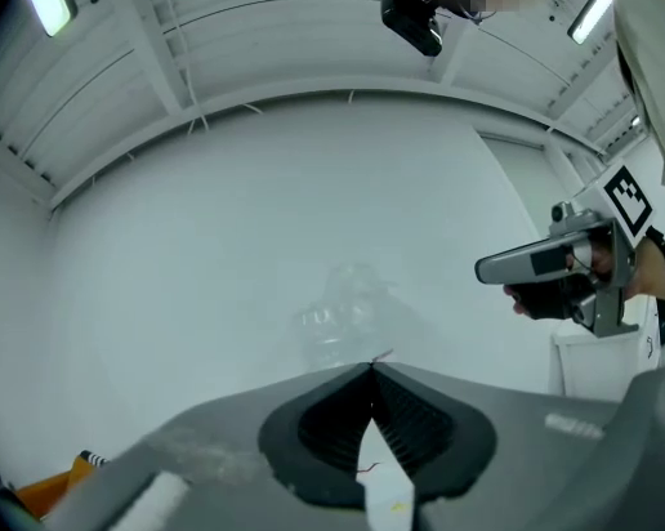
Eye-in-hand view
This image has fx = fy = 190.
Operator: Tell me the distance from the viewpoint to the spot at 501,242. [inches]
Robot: 29.7 in.
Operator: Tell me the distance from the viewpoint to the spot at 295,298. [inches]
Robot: 29.2 in.
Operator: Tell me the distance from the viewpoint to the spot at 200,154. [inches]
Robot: 39.1 in.
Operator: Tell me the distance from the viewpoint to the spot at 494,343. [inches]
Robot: 24.6 in.
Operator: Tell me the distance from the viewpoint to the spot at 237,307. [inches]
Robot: 29.3 in.
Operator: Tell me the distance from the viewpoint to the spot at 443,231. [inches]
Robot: 30.9 in.
